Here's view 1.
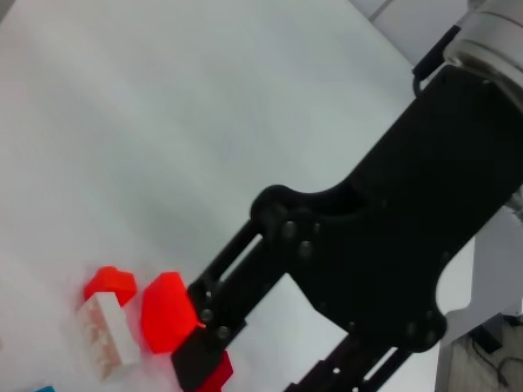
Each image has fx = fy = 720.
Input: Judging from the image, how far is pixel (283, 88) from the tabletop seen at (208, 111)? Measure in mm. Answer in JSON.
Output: {"result_mm": 123}
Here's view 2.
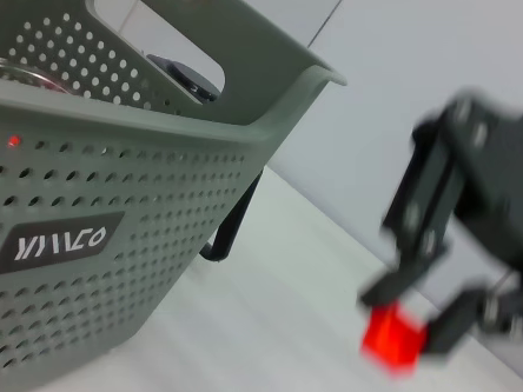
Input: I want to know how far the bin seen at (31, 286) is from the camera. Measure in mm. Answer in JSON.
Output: {"result_mm": 251}
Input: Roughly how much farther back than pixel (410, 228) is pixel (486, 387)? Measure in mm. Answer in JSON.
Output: {"result_mm": 510}
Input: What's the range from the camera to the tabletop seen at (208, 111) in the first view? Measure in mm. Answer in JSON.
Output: {"result_mm": 460}
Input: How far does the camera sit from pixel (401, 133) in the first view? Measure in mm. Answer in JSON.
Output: {"result_mm": 228}
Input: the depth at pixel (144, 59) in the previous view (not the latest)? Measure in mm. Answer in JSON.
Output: {"result_mm": 448}
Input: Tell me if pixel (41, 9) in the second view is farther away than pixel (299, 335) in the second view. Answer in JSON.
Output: {"result": false}
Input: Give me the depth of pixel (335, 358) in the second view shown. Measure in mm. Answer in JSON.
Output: {"result_mm": 586}
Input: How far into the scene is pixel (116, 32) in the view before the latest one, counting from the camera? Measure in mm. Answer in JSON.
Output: {"result_mm": 446}
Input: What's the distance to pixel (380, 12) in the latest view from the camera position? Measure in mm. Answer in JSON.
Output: {"result_mm": 952}
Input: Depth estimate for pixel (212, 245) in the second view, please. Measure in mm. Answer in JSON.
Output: {"result_mm": 542}
